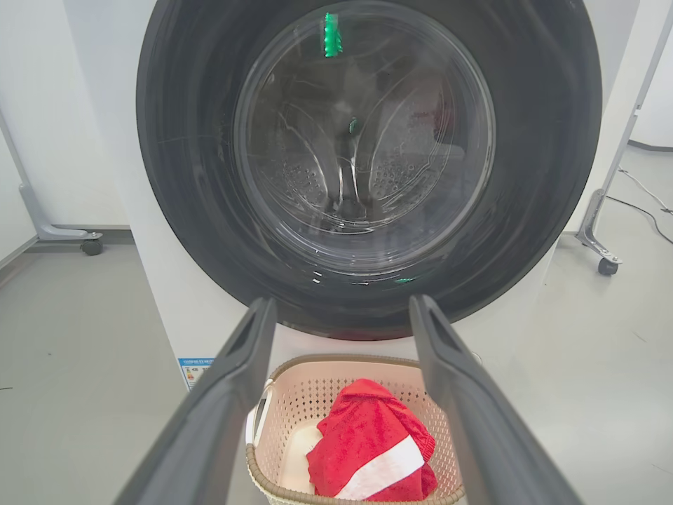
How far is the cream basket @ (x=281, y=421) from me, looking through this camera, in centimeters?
It's about 51.8cm away.

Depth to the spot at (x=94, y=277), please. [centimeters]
About 93.3cm.

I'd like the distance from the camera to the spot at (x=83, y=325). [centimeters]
Somewhere near 77.5cm.

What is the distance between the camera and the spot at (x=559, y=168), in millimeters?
About 360mm.

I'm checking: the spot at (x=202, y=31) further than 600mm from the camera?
no

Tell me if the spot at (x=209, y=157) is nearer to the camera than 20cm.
no

